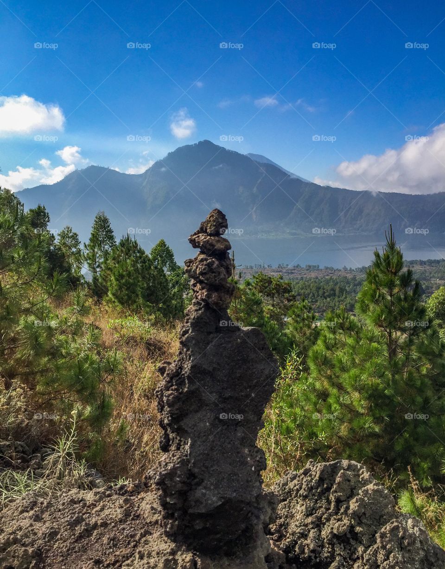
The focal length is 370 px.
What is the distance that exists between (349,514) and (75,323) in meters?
3.68

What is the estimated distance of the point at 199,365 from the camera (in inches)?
76.0

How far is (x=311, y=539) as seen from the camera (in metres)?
1.94

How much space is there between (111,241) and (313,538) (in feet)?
89.2

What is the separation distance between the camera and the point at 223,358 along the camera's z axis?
6.51 feet

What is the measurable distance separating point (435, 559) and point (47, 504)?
2061mm

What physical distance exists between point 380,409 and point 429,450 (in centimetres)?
72

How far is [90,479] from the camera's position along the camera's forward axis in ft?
9.82

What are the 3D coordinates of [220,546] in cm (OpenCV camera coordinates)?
(-1, 123, 172)

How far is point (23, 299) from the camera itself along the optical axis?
13.6 feet

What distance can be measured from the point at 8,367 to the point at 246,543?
11.6 ft

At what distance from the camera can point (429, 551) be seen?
69.8 inches

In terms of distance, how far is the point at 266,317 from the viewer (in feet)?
33.9

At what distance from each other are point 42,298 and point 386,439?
490cm

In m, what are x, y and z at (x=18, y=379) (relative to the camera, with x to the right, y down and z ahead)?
(-2.34, 1.09, 4.19)

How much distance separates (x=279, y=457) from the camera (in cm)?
466

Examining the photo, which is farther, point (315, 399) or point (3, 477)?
point (315, 399)

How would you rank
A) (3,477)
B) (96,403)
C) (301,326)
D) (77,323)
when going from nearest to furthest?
(3,477), (96,403), (77,323), (301,326)

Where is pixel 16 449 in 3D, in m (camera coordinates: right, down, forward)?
(-1.94, 1.56, 3.46)

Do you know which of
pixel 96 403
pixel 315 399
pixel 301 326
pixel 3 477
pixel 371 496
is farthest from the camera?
pixel 301 326

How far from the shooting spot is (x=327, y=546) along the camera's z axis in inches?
74.9

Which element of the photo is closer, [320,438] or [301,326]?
[320,438]
